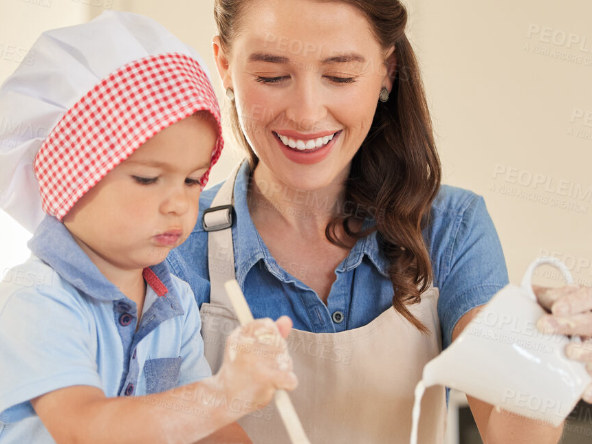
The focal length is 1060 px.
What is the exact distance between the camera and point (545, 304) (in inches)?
33.1

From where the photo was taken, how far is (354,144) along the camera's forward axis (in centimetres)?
128

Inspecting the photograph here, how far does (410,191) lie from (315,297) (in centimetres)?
18

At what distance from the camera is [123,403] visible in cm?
82

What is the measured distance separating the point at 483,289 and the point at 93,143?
56 cm

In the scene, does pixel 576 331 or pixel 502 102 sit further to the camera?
pixel 502 102

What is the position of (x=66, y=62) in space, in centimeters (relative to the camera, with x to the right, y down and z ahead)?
(-22, -15, 100)

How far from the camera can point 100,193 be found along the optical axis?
3.17 ft

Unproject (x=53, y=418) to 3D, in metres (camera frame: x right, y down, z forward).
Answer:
(-0.20, 0.16, 0.86)

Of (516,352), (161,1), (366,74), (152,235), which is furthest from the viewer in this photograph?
(161,1)

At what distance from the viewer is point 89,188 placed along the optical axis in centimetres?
96

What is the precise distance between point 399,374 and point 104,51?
55 centimetres

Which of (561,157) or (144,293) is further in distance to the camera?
(561,157)

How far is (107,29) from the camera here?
102 cm

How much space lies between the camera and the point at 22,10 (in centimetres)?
307

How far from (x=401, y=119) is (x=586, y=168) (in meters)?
0.88

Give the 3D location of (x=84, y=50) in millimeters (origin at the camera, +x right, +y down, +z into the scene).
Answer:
(-203, -164, 1009)

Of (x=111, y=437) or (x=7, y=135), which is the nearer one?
(x=111, y=437)

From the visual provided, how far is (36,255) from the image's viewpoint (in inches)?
38.6

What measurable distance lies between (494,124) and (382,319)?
1062 mm

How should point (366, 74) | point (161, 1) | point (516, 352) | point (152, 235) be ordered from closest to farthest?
point (516, 352), point (152, 235), point (366, 74), point (161, 1)

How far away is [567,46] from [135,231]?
1.46 m

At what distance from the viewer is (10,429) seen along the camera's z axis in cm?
93
